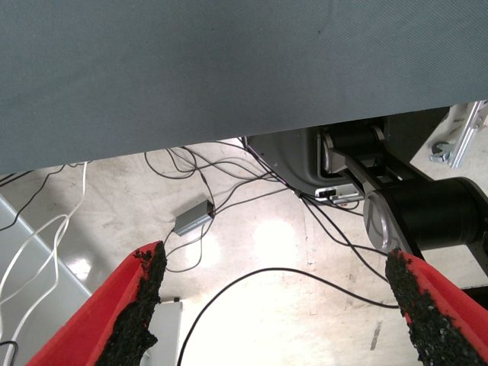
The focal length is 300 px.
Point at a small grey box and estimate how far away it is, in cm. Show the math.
Pixel: (199, 215)
Opposite edges: (174, 228), (213, 207)
Size in the image = sqrt((213 - 174)^2 + (228 - 207)^2) = 44 px
Actual size: about 23.7 cm
Depth = focal length * actual size / size in the image = 300 * 23.7 / 44 = 161.6 cm
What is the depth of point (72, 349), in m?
0.062
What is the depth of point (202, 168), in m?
1.415
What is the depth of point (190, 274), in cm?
200.4
